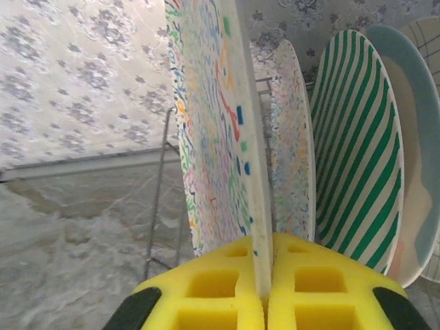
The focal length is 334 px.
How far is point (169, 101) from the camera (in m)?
0.485
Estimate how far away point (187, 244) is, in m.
0.444
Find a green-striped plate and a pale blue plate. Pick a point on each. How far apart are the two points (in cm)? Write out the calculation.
Green-striped plate: at (359, 160), depth ≈ 28.7 cm
Pale blue plate: at (419, 168), depth ≈ 24.4 cm
Offset across the image ≈ 3.2 cm
Depth offset = 28.7 - 24.4 = 4.3 cm
Total distance = √(offset across the image² + depth offset²) = √(3.2² + 4.3²) = 5.4 cm
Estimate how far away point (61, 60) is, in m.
0.423
